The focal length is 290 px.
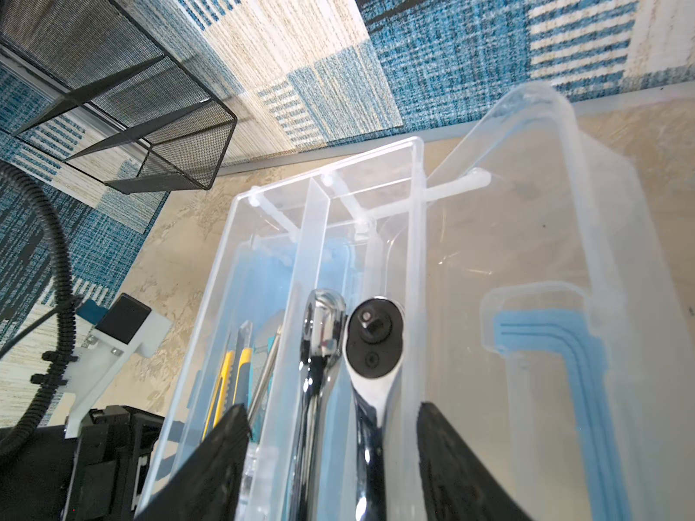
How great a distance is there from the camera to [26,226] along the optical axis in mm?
546

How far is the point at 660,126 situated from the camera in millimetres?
240

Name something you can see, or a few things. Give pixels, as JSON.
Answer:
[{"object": "light clear tray", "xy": [311, 216]}]

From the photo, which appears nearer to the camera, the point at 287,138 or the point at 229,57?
the point at 229,57

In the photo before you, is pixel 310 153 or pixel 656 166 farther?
pixel 310 153

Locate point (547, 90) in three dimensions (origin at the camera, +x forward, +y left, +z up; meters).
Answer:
(0.290, -0.191, 0.152)

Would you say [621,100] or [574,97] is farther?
[574,97]

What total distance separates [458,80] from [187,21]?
1.125ft

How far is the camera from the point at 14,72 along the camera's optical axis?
0.511 meters

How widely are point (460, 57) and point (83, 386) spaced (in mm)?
422

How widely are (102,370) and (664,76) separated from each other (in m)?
0.508

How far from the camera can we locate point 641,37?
0.250m

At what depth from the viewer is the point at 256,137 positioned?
1.693ft

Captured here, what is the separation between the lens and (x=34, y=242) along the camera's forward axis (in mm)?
557

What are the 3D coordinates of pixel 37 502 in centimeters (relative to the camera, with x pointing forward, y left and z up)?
(16.2, 18.1, -13.2)

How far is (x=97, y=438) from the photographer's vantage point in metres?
0.172

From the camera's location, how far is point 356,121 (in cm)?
41.4

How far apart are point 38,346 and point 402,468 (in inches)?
32.14
